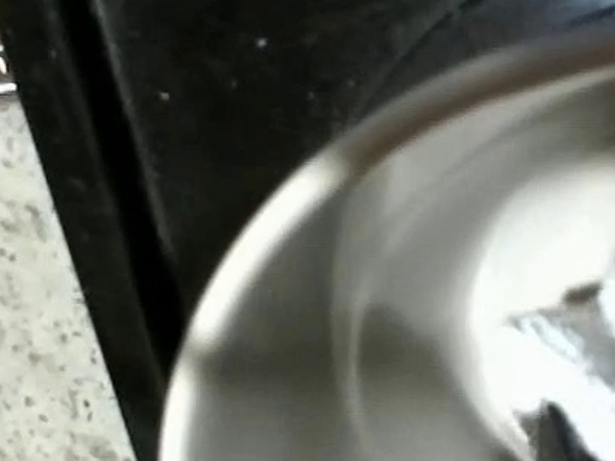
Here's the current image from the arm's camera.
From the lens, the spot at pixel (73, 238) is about 26 cm away.
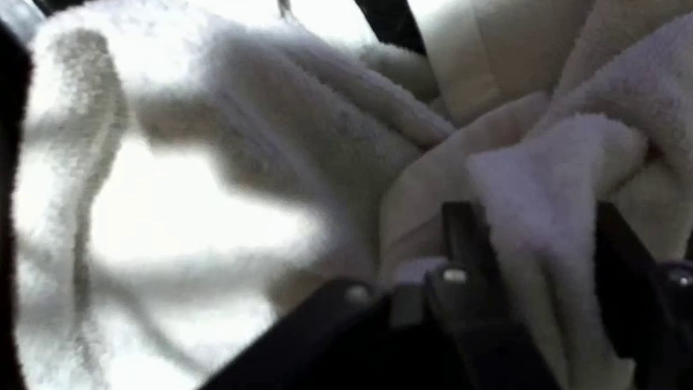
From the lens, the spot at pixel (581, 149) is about 15 cm away.
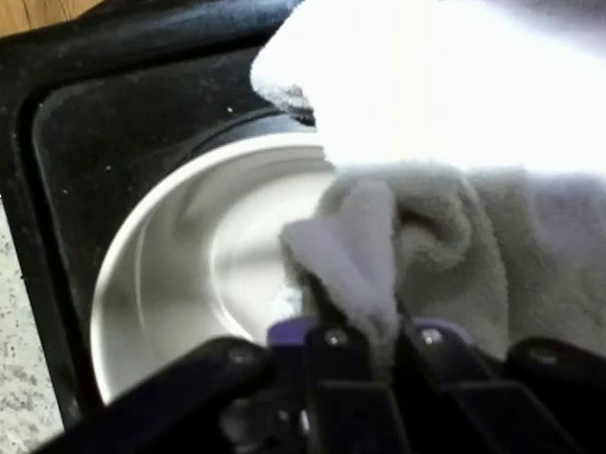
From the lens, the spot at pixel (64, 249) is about 33 cm away.
